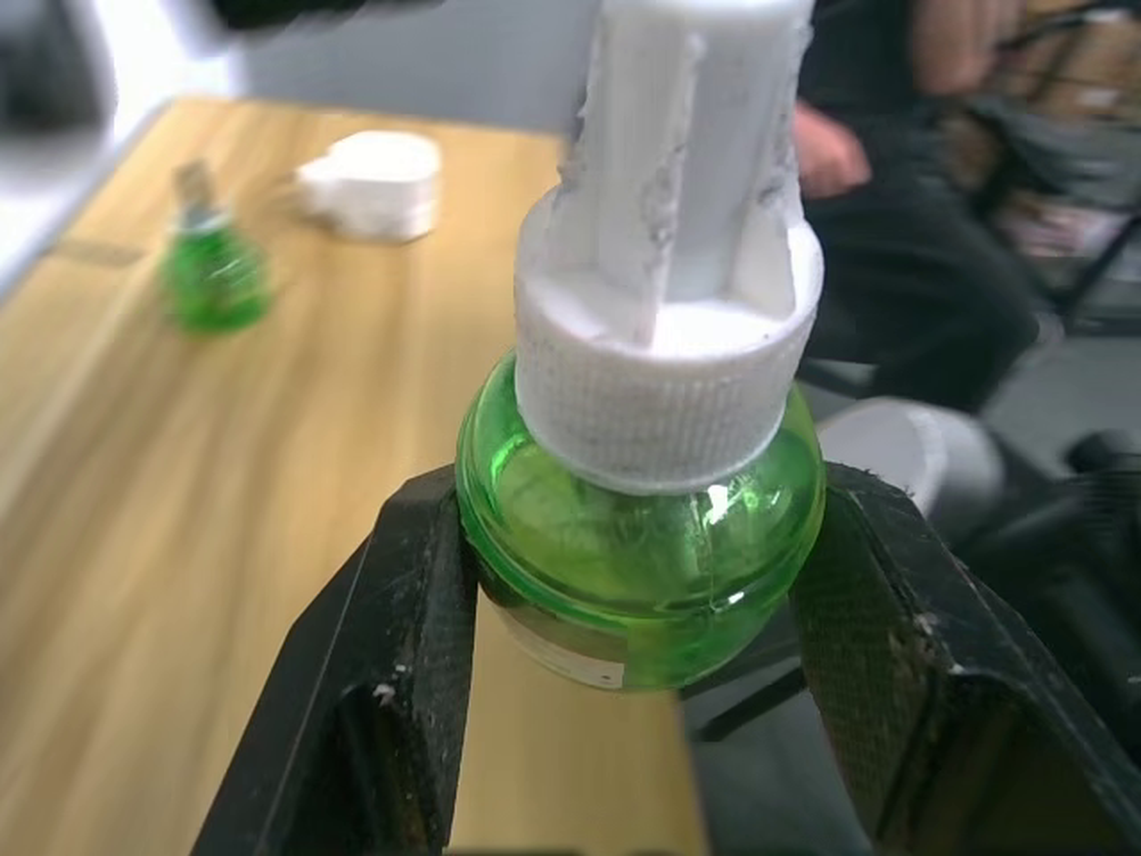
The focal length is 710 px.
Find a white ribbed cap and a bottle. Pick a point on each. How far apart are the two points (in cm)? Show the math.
White ribbed cap: pixel (671, 268), depth: about 5.6 cm
Bottle: pixel (639, 468), depth: about 6.3 cm
Difference in the image plane: about 1.6 cm
Depth difference = 6.3 - 5.6 = 0.7 cm
Distance = sqrt(difference in the image plane^2 + depth difference^2) = sqrt(1.6^2 + 0.7^2) = 1.7 cm
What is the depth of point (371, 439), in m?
0.288
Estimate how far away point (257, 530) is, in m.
0.252
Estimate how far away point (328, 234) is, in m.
0.388
